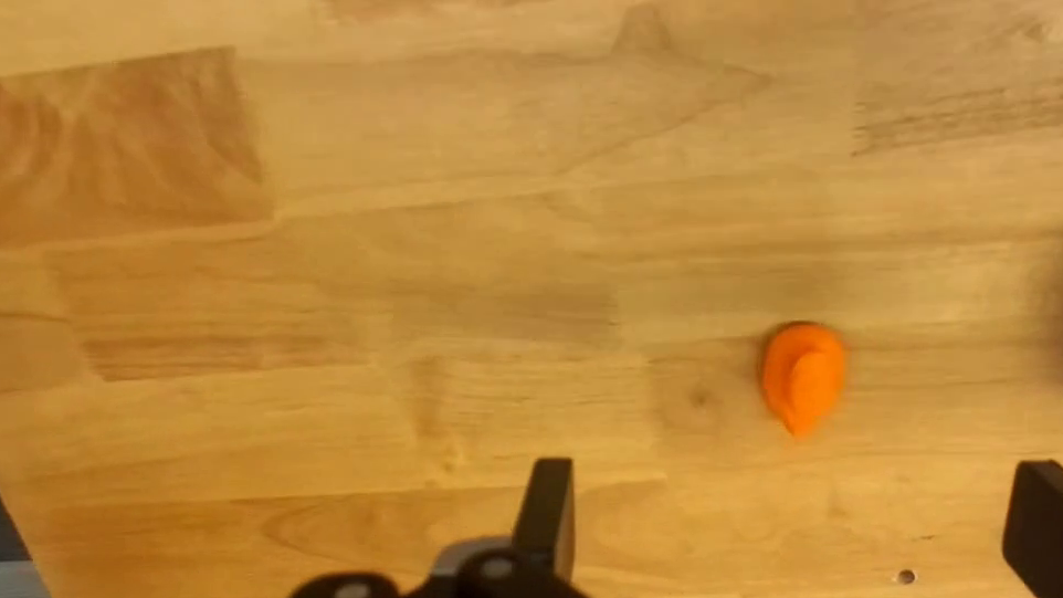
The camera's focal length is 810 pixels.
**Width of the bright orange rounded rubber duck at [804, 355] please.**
3.7 centimeters

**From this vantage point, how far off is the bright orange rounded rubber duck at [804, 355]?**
36.0 centimeters

